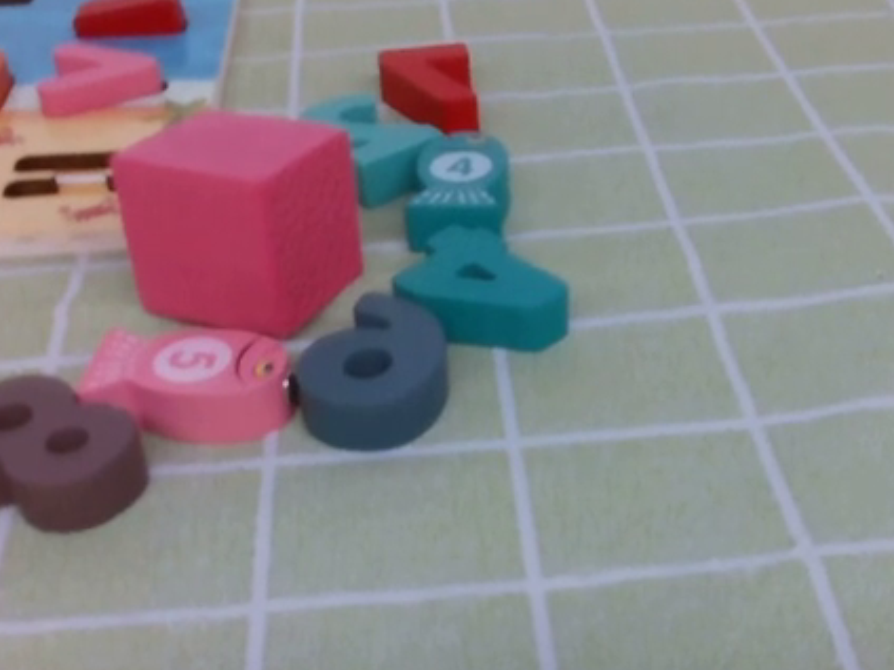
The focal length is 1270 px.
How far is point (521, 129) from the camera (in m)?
0.370
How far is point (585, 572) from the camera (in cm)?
23.7
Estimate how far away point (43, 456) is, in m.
0.244
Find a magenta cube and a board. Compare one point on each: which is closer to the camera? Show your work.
Magenta cube: at (239, 220), depth: about 26.9 cm
Board: at (199, 5), depth: about 43.3 cm
Compare the depths: 26.9 < 43.3
Answer: magenta cube
